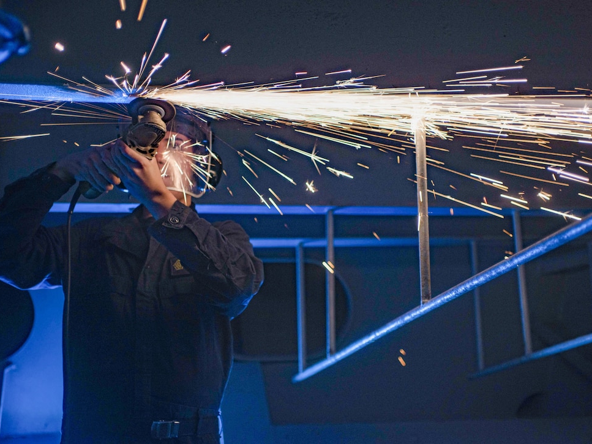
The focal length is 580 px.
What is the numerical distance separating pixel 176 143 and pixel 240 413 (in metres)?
1.91

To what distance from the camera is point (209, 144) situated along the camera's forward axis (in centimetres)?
225

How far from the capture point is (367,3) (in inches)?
73.2

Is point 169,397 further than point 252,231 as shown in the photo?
No

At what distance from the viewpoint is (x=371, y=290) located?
3.85m

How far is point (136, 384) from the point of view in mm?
1929

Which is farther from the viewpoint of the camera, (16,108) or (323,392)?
(323,392)

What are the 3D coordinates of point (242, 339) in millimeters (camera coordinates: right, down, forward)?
(-344, 759, 3767)

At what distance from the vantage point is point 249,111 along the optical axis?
108 inches

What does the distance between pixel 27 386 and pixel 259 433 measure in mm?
1371

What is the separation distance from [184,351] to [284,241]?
1.55m

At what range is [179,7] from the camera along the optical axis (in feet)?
5.88

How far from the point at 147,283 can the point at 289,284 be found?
2014mm

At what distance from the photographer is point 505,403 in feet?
12.9

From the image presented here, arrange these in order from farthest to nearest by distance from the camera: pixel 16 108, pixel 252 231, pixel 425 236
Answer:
pixel 252 231, pixel 16 108, pixel 425 236

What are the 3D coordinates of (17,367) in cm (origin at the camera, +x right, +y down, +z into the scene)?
(-161, 84, 336)

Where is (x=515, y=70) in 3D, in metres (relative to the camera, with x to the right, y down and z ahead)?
(0.75, -0.51, 2.00)

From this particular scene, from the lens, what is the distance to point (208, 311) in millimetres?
2093

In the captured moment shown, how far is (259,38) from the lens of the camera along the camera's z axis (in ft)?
6.14

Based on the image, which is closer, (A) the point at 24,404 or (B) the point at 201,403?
(B) the point at 201,403

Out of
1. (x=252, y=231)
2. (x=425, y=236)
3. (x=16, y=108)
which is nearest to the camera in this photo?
(x=425, y=236)

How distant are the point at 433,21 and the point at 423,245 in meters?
0.73

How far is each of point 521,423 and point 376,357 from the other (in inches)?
37.8
